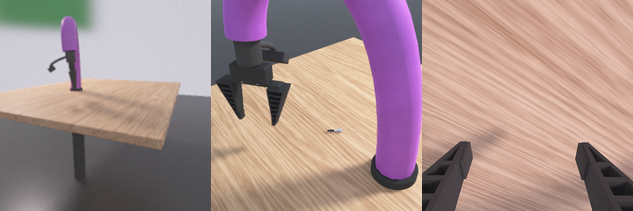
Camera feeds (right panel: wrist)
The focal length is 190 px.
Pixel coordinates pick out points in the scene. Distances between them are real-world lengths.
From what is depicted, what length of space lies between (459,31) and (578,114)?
0.130 meters

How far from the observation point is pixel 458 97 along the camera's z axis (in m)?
0.176

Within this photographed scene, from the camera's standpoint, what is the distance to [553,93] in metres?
0.174

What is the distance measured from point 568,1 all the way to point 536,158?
0.165 meters

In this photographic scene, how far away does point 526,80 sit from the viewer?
0.546ft

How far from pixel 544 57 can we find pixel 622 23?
0.203 feet

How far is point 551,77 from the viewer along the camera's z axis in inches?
6.48

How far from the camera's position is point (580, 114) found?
7.38 inches

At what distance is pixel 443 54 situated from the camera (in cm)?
15.2

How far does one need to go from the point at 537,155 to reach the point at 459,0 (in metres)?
0.171

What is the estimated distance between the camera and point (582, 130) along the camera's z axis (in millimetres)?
199

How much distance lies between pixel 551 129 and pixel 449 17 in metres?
0.136

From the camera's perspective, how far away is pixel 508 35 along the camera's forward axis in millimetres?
144

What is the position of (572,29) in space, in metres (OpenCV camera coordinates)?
(0.034, -0.057, 0.142)

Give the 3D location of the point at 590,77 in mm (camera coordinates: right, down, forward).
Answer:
(55, -24, 165)

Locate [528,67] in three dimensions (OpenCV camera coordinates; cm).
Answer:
(0.1, -3.2, 15.9)

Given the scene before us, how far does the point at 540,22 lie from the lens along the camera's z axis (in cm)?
13.9
